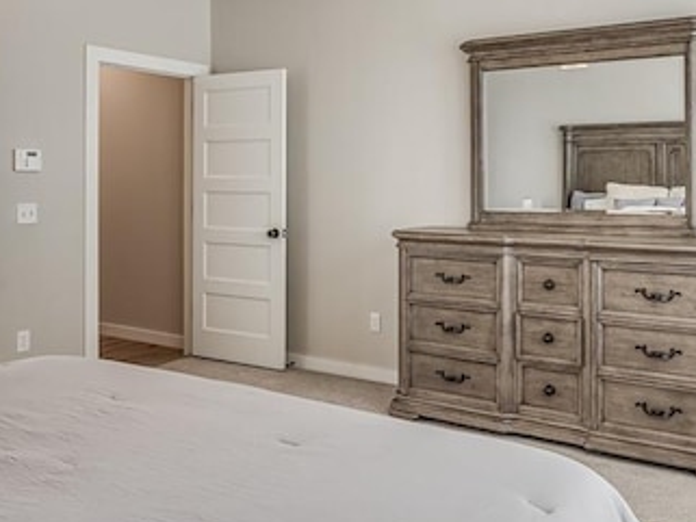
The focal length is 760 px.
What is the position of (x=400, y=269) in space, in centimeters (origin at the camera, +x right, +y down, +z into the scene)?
(28, 4, 402)

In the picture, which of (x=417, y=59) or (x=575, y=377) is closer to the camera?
(x=575, y=377)

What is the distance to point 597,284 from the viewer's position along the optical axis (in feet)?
11.1

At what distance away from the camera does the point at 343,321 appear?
4.89 metres

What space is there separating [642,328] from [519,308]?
0.59 m

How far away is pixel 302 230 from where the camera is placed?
5041mm

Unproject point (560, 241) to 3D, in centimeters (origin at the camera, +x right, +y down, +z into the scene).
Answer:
(98, -9, 346)

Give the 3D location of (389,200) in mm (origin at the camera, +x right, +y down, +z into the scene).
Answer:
(258, -380, 4621)

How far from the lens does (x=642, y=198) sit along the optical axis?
3628mm

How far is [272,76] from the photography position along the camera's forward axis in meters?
4.85

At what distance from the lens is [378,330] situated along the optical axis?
4.73 meters

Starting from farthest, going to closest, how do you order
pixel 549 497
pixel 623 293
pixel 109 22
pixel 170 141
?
pixel 170 141 > pixel 109 22 > pixel 623 293 > pixel 549 497

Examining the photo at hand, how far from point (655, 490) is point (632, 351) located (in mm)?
568

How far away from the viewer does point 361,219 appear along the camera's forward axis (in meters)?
4.76

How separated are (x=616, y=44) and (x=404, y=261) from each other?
154 centimetres

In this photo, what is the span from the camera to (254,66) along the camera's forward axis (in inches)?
203

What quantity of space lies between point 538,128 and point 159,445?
2837 millimetres

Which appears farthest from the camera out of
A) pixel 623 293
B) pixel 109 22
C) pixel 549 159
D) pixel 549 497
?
pixel 109 22

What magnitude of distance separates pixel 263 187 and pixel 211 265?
2.39 feet

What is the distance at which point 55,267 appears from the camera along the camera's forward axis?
455cm

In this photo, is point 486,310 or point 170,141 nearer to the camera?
point 486,310

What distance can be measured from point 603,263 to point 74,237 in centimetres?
306
